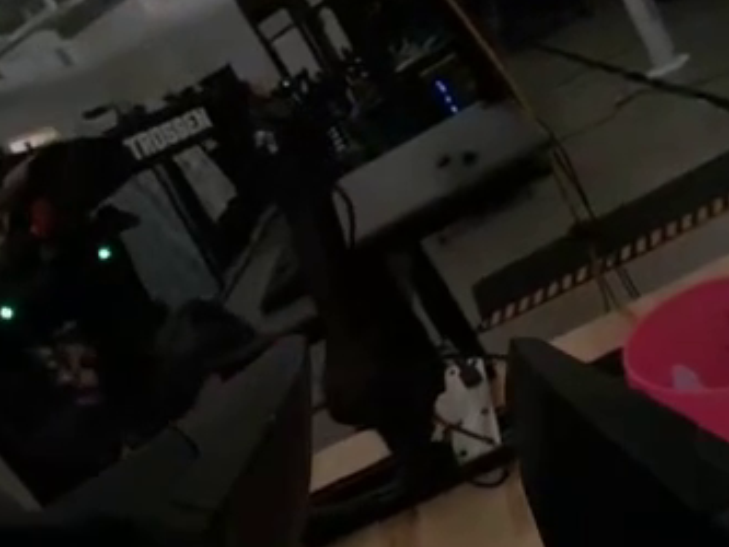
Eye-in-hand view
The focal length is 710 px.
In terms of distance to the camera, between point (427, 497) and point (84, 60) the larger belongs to point (84, 60).
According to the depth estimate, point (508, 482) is 70.0 cm from the camera.
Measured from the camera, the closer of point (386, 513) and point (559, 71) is point (386, 513).
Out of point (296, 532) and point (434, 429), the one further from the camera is point (434, 429).
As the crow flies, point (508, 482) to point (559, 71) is 506.9 cm.
